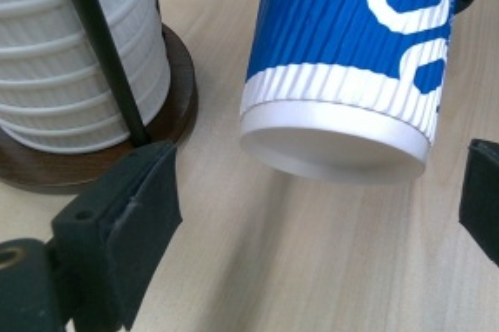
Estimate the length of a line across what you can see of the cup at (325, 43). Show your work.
Actual size: about 5.4 cm
Opposite edges: (255, 33), (446, 62)
Size in the image = sqrt((446 - 255)^2 + (62 - 33)^2) = 193 px
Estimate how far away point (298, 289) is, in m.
0.155
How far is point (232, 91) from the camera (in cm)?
20.3
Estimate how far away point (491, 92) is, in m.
0.234
